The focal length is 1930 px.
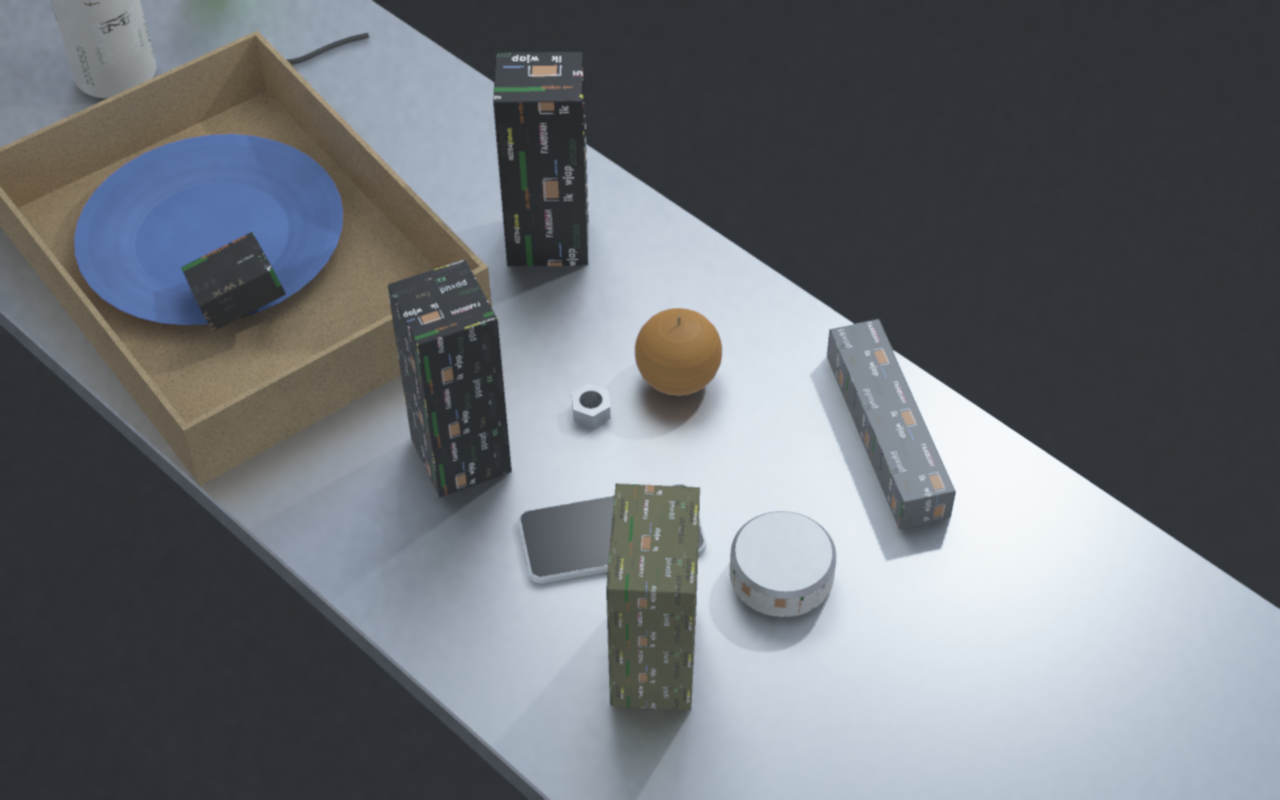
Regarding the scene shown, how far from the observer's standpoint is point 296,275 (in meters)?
1.76

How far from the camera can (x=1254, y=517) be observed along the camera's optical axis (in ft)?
9.06

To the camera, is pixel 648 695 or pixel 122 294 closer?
pixel 648 695

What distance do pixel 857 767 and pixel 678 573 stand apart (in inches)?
8.73

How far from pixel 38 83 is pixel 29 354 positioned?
1.09 metres

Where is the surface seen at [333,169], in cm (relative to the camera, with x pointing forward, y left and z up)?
(187.0, 29.6, 22.3)

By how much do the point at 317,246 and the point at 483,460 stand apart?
0.31 metres

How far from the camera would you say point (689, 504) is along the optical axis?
1.42 metres

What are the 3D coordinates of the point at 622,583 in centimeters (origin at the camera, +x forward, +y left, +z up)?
(137.3, 1.2, -13.0)

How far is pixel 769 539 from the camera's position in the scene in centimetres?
155.1

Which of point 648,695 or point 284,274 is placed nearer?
point 648,695

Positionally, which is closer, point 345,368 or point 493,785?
point 345,368

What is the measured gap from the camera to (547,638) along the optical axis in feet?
5.03

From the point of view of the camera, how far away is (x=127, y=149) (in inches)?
73.92

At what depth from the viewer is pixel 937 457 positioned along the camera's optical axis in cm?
159.9

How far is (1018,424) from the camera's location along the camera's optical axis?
2.87 meters

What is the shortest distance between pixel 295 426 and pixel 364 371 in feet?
0.25

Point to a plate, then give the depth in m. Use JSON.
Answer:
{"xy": [203, 216], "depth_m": 1.825}
